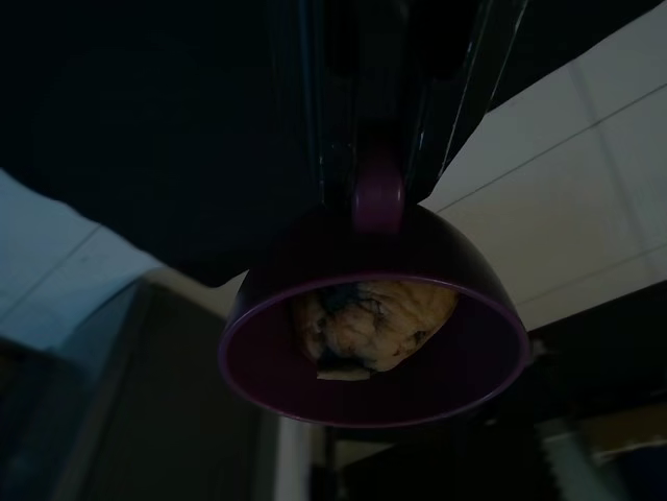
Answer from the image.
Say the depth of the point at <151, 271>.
Approximately 105.7 cm.
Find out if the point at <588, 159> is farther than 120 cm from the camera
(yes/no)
no
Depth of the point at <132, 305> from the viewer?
100.5 cm.
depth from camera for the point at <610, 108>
Depth: 81.6 cm.
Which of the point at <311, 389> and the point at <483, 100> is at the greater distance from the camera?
The farther one is the point at <311, 389>.
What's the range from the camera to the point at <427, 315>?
Maybe 14.0 cm.
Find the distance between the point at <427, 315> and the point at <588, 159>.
~94.3 cm
